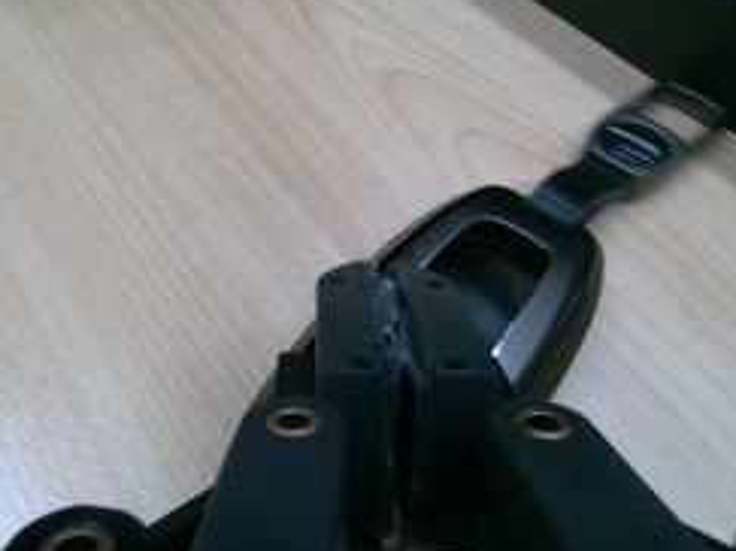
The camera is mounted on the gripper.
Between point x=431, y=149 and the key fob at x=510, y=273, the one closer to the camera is the key fob at x=510, y=273.
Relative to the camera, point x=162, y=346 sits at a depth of thirteen centimetres.
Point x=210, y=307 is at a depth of thirteen centimetres.
